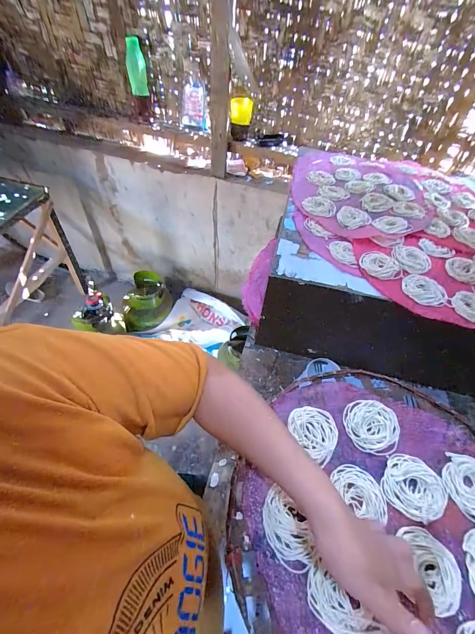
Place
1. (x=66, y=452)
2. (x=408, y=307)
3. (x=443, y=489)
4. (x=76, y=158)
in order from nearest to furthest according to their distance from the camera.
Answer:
(x=66, y=452) → (x=443, y=489) → (x=408, y=307) → (x=76, y=158)

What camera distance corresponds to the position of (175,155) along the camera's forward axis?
4.228 ft

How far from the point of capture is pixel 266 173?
1.253m

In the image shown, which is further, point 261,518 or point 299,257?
point 299,257

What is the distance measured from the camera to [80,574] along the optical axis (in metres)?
0.190

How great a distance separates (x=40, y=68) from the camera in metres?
1.180

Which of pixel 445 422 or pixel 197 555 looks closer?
pixel 197 555

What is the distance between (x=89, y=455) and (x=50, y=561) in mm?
60

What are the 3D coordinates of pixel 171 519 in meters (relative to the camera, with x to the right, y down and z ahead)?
(-0.058, 0.177, 0.264)

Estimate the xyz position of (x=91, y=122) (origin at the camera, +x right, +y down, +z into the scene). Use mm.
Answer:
(-612, -818, 1271)

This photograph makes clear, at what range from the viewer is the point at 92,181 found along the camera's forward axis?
136.0 centimetres

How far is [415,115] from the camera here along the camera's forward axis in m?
0.999

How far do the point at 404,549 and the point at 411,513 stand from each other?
2.95 inches

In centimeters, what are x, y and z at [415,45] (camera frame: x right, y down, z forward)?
(52.7, -80.2, 89.3)

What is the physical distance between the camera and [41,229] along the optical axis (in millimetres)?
1460

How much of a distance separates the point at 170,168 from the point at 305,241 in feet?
2.706

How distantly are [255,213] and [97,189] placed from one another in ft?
2.423

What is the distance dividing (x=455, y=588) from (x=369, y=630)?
0.352ft

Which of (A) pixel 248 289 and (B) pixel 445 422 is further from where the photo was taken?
(A) pixel 248 289

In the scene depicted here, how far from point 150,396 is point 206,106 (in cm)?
119.2

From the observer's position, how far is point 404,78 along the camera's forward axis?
0.942 m

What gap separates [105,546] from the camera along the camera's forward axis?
207mm

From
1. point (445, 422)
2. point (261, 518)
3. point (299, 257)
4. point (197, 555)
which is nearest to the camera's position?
point (197, 555)
